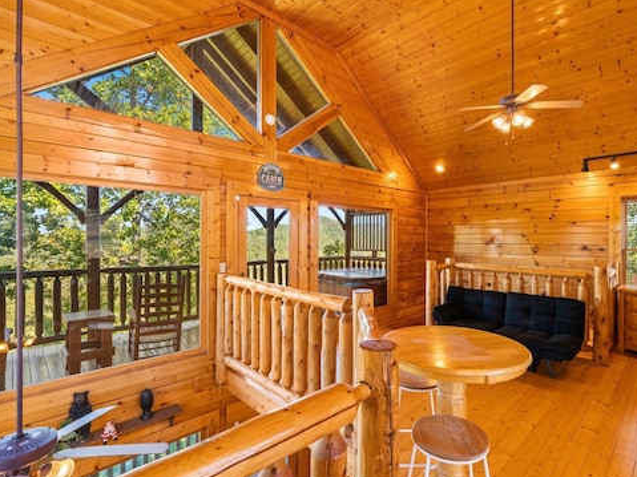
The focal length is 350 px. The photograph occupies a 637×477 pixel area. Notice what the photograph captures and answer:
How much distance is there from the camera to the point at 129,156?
3393 millimetres

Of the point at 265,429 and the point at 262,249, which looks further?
the point at 262,249

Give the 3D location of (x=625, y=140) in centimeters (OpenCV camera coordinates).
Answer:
(394, -126, 417)

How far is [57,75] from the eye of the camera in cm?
308

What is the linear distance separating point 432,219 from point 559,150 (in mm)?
2361

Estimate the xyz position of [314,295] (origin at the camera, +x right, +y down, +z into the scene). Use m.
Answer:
(-0.02, 0.39, 2.41)

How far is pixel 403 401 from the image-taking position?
3.17 meters

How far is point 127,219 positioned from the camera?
3.66 meters

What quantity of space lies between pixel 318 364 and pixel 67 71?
10.4 feet

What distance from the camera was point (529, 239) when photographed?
526 centimetres

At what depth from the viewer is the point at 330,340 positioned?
2.30m

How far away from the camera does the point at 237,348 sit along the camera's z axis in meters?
3.53

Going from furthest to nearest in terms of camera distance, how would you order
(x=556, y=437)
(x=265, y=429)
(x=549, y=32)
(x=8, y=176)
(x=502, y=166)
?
(x=502, y=166) > (x=549, y=32) > (x=8, y=176) > (x=556, y=437) > (x=265, y=429)

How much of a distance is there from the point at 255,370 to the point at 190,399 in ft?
3.10

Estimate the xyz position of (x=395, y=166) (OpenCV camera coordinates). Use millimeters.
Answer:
(1345, -1235, 5921)

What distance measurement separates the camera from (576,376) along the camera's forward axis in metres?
3.50

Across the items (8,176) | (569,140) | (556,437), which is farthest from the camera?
(569,140)

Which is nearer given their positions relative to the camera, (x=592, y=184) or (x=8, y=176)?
(x=8, y=176)

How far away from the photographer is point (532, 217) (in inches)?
206

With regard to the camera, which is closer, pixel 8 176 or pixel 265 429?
pixel 265 429

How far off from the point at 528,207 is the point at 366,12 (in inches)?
146

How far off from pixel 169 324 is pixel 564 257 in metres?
5.37

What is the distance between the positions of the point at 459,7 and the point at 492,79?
99 cm
